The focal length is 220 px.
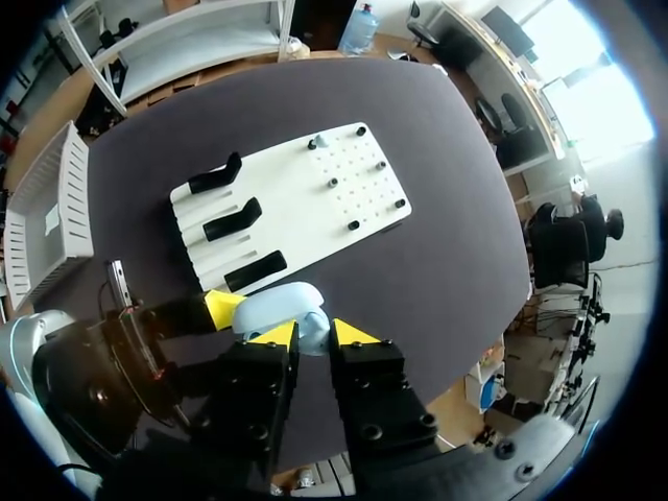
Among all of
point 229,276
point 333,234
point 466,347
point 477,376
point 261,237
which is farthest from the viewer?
point 477,376

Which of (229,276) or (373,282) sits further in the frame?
(373,282)

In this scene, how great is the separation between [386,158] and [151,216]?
1.139 feet

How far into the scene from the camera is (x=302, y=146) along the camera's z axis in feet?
0.899

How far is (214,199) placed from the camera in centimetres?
24.2

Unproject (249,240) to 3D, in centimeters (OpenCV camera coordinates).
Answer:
(-8.2, -0.3, 24.8)

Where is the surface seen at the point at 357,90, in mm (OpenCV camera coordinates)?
(64, -269, 317)

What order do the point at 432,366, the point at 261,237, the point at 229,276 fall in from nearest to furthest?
the point at 229,276
the point at 261,237
the point at 432,366

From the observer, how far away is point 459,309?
12.46 inches

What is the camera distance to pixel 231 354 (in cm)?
7.2

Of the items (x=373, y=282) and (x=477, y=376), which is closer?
(x=373, y=282)

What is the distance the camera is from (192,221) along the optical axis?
0.765ft

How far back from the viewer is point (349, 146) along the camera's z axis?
0.290 metres

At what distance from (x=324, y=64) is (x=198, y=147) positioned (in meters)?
0.273

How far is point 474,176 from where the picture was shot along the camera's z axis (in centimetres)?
36.0

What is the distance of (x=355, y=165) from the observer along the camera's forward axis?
0.947 feet

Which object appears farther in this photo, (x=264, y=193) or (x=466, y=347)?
(x=466, y=347)

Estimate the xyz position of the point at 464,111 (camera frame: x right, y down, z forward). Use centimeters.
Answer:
(36.1, -33.2, 39.1)

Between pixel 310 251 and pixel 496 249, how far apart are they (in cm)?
39.0

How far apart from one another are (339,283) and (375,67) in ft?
1.403

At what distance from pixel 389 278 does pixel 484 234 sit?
246 mm

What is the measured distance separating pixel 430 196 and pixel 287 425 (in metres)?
0.416

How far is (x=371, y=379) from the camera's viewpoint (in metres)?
0.069
